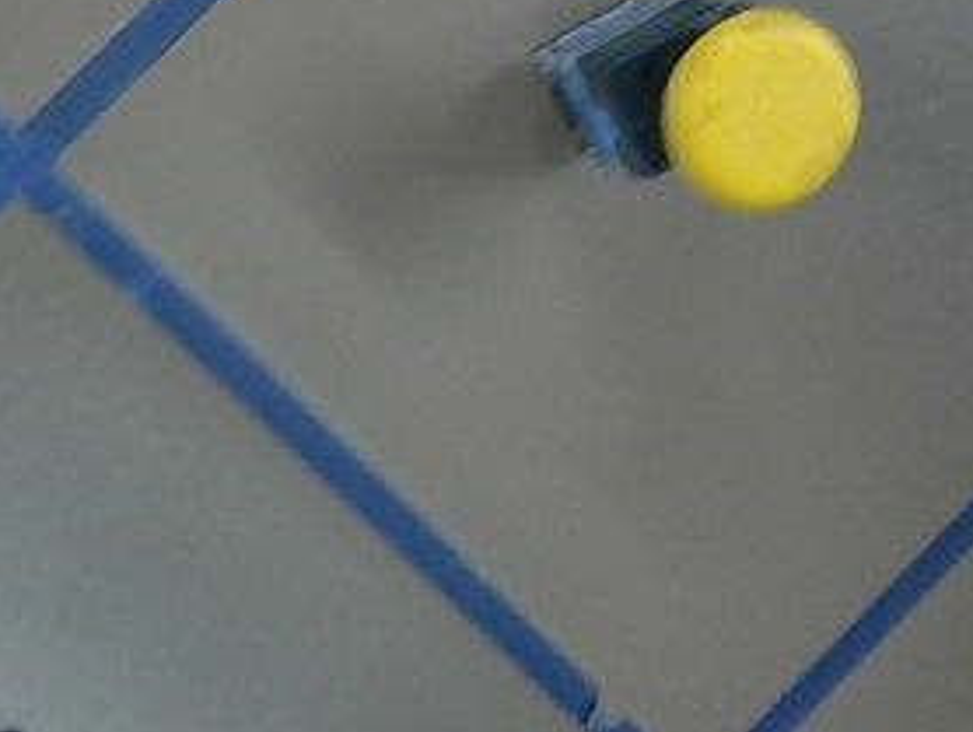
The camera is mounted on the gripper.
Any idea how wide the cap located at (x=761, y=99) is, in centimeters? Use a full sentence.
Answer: Width-wise, the cap located at (x=761, y=99) comes in at 3.6 cm.
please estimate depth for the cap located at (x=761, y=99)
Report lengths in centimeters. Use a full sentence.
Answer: The distance from the camera to the cap located at (x=761, y=99) is 29.6 cm.
